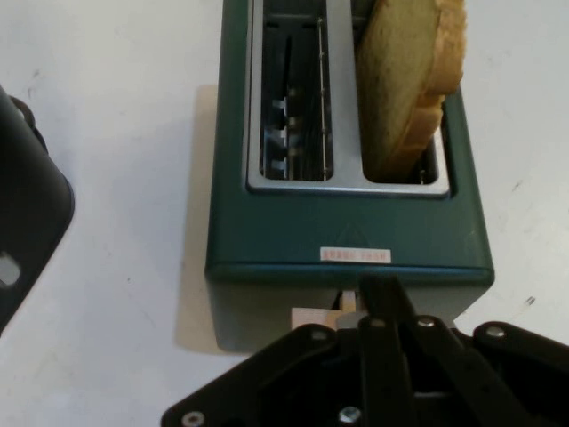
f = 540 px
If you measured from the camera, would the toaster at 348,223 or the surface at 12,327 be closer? toaster at 348,223
